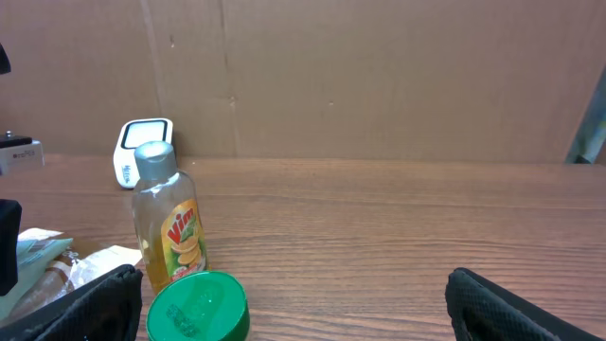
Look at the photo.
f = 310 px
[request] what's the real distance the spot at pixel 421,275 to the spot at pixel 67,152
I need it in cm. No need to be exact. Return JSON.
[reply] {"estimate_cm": 76}
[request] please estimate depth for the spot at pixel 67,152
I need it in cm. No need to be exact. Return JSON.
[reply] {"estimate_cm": 69}
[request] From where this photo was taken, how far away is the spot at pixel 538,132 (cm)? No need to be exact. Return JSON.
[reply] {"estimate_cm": 58}
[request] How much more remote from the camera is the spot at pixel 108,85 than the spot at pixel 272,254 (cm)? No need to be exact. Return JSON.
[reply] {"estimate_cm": 23}
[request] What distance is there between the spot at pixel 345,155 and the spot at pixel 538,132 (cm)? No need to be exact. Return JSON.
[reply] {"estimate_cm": 37}
